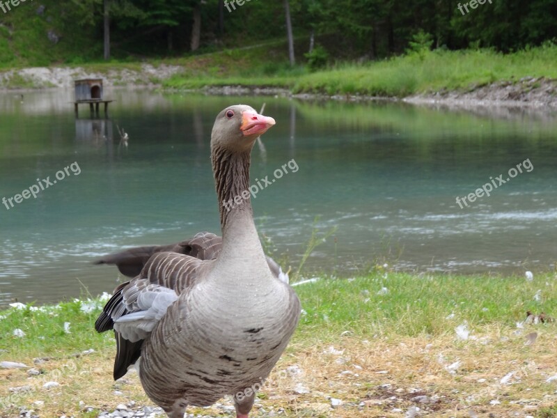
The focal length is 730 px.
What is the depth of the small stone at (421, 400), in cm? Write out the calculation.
Edge pixels: (412, 398), (430, 400)
Actual size ≈ 11.4 cm
Size in the image = √((430 - 412)² + (400 - 398)²) = 18 px
Depth = focal length · actual size / size in the image = 730 · 11.4 / 18 = 462.3 cm
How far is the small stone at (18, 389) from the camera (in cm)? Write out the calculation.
Edge pixels: (8, 390), (32, 387)
Actual size ≈ 15.9 cm
Size in the image = √((32 - 8)² + (390 - 387)²) = 24 px
Depth = focal length · actual size / size in the image = 730 · 15.9 / 24 = 483.6 cm
